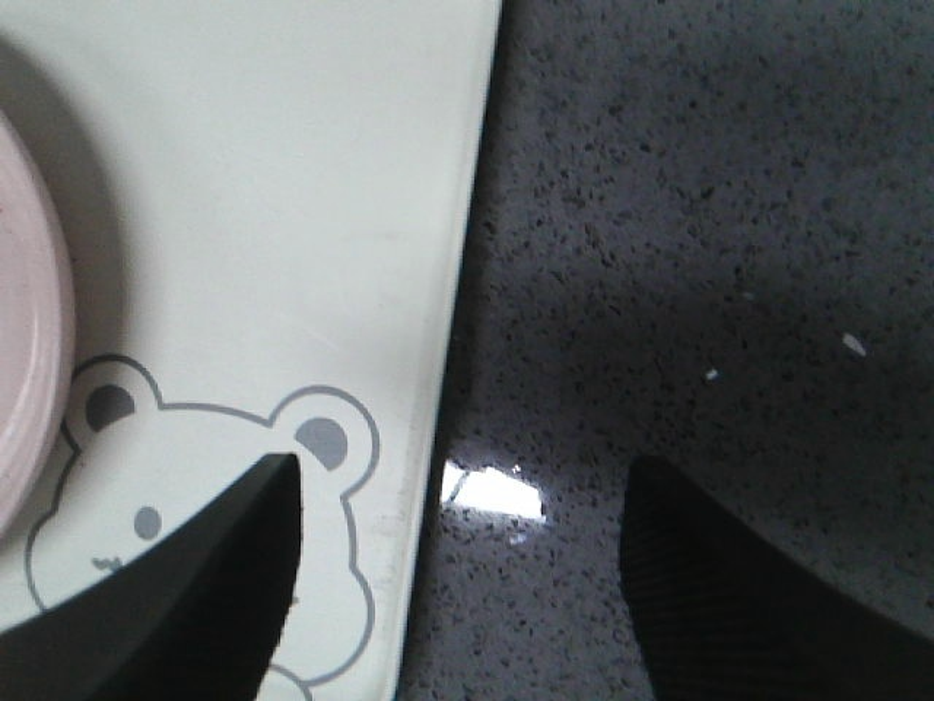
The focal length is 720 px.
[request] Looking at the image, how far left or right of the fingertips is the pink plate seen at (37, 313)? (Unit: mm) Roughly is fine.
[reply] 133 to the left
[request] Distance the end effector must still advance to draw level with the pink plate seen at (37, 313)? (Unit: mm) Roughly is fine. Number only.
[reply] 115
